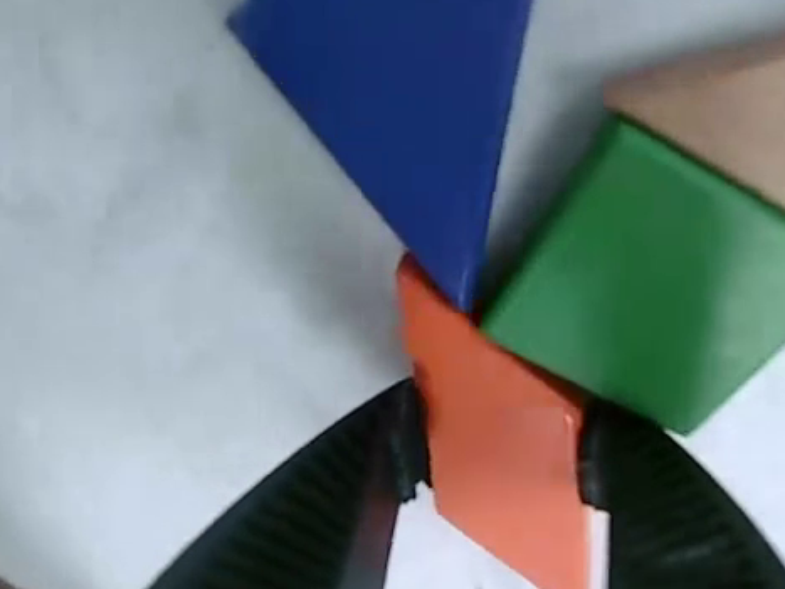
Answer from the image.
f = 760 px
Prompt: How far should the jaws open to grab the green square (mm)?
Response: 35 mm.

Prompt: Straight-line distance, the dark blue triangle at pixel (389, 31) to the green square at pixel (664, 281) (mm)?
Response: 46 mm.

